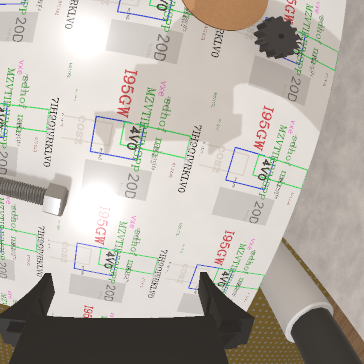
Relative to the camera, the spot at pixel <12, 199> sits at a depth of 29.7 cm.
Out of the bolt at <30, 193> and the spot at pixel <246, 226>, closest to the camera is the bolt at <30, 193>.
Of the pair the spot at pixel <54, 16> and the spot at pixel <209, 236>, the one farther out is the spot at pixel <209, 236>.
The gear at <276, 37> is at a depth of 26.4 cm.
